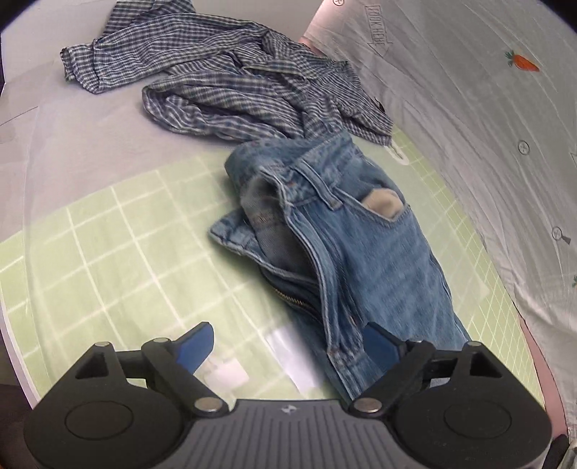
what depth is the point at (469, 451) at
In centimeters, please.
3.7
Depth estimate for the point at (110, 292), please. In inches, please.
6.7
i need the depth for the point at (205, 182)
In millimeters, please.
243
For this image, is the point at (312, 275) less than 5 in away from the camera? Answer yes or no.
No.
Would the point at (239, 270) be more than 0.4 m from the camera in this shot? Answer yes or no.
No.
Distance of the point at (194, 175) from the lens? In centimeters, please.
24.1
